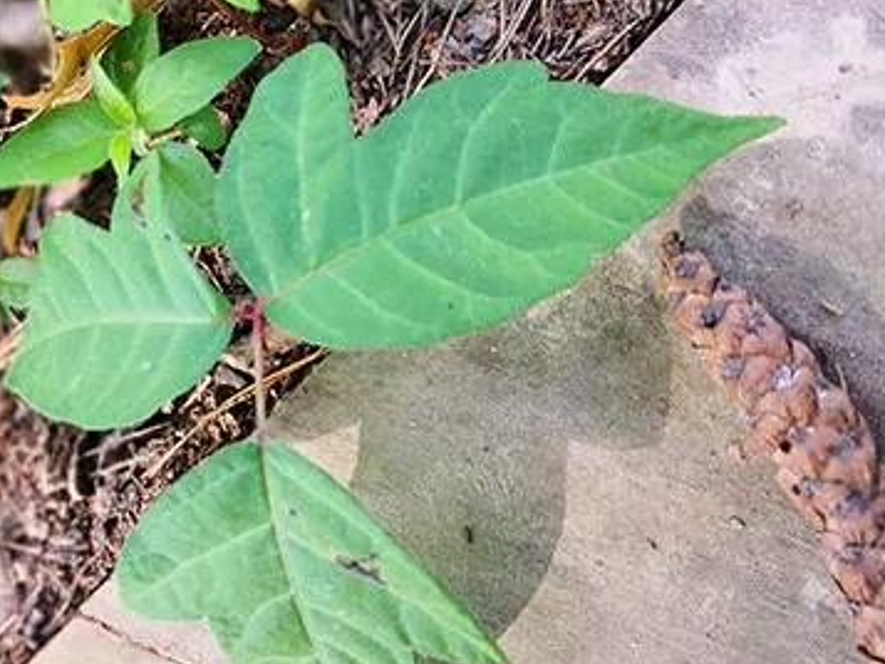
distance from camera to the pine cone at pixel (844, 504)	373 millimeters
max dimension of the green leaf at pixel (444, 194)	99 millimeters
